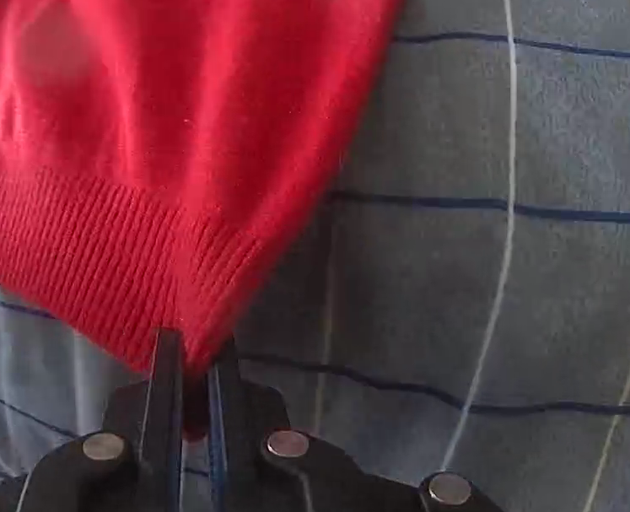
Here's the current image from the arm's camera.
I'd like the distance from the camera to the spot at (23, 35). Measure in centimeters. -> 19.4 cm
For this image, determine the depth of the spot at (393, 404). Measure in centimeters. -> 14.1 cm
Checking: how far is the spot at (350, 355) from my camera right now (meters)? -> 0.146 m
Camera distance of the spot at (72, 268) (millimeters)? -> 155 mm
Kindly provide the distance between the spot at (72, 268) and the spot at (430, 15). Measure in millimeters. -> 142 mm
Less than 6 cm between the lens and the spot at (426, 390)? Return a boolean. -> false
